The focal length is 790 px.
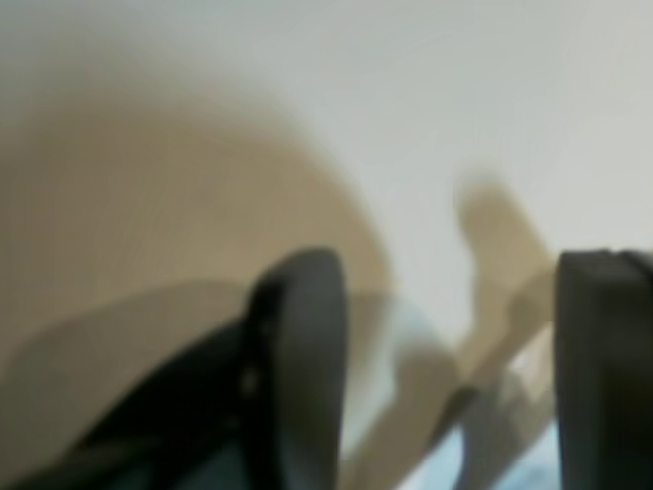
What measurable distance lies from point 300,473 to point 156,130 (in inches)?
2.99

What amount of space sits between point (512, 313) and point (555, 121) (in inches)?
1.82

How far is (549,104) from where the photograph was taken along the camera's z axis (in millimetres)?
172

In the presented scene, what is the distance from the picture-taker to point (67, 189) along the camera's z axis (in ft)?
0.47

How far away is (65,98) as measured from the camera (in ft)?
0.48

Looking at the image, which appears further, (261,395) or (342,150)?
(342,150)

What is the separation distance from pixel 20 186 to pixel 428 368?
7.5 centimetres

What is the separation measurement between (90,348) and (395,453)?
0.178 ft

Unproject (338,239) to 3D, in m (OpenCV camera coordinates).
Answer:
(0.003, -0.001, 0.150)

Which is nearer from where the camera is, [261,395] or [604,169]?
[261,395]

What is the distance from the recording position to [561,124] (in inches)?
6.71

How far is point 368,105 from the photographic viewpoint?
16.0cm

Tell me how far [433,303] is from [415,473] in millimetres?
33

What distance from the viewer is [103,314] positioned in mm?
136

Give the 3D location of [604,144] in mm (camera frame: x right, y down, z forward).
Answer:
(63, -23, 172)

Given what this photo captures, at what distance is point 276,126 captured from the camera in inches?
6.08

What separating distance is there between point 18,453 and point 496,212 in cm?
9.6

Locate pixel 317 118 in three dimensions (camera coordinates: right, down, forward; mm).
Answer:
(-1, -24, 157)

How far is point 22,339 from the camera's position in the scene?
13.2cm

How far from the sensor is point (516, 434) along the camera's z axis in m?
0.15

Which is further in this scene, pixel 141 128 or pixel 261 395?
pixel 141 128
